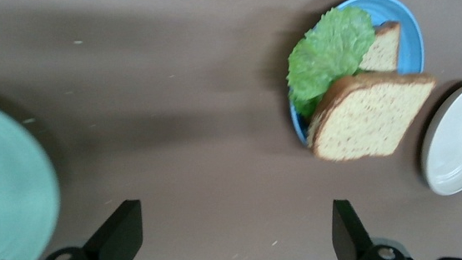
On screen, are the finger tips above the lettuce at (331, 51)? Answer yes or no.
No.
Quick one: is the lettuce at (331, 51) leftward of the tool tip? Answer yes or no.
no
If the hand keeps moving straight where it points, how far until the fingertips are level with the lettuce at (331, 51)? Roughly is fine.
Roughly 0.15 m.
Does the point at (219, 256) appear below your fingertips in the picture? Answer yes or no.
Yes.
